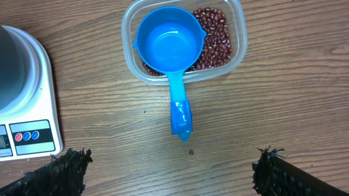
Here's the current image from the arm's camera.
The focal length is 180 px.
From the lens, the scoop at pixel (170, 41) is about 268 millimeters away.
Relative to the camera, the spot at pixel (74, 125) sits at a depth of 306 millimeters.
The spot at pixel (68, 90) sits 306 millimeters from the camera.
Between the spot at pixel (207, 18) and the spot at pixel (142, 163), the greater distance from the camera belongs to the spot at pixel (142, 163).
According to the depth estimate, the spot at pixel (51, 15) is 306 millimeters from the camera.
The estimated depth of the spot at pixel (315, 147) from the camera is 294 millimeters.
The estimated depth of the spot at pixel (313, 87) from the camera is 293 millimeters.
